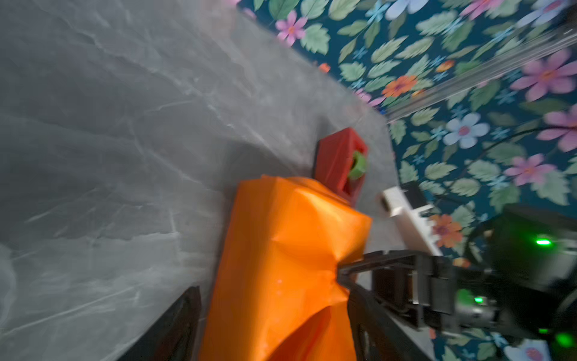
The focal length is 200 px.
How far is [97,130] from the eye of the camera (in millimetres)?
170

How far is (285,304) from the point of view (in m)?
0.16

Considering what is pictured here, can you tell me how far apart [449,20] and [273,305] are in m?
0.59

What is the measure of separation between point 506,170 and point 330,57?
510 mm

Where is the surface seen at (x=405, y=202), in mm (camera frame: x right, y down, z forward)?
(155, 23, 241)

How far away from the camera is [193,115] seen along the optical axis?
228 mm

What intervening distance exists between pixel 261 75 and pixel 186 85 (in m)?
0.13

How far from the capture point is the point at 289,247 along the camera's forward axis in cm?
17.5

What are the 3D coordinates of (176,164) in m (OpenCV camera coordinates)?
(-0.102, -0.017, 0.205)

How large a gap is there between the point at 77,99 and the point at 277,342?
24.1cm

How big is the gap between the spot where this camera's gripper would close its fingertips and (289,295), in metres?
0.08

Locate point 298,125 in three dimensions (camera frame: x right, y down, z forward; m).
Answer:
(0.038, -0.094, 0.351)

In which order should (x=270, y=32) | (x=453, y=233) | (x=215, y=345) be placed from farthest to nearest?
(x=453, y=233)
(x=270, y=32)
(x=215, y=345)

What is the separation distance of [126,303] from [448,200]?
74.6 centimetres

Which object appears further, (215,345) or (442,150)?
(442,150)

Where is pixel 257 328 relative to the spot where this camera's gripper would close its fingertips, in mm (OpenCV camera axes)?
(-13, 47, 51)

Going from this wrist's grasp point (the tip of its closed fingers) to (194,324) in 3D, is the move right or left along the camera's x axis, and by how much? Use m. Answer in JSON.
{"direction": "left", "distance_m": 0.034}

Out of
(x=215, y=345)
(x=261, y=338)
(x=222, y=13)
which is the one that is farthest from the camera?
(x=222, y=13)

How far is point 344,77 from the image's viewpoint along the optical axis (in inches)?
20.56

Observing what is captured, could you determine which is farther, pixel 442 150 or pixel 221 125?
pixel 442 150

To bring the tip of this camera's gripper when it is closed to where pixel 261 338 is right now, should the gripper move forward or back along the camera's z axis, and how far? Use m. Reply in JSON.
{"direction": "forward", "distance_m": 0.049}

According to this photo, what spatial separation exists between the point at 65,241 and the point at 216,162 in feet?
0.45

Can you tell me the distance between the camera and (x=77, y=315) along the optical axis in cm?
14.1

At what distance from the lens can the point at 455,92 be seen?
0.57 meters

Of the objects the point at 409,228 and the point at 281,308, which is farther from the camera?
the point at 409,228

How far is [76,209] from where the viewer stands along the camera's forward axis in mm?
152

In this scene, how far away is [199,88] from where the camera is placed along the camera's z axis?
0.24 m
